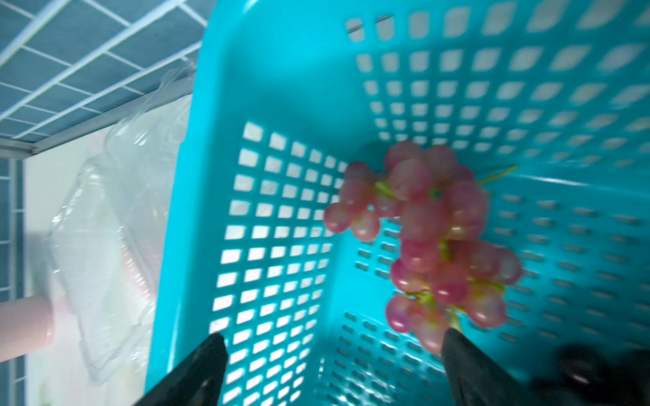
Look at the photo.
Relative to the camera, the teal basket at (518,82) sits at a depth of 3.4 inches.
The off-center distance of the teal basket at (518,82) from the gripper centerline is 2.8 inches to the right.
In image space, the end effector points at the teal basket at (518,82) after moving up.
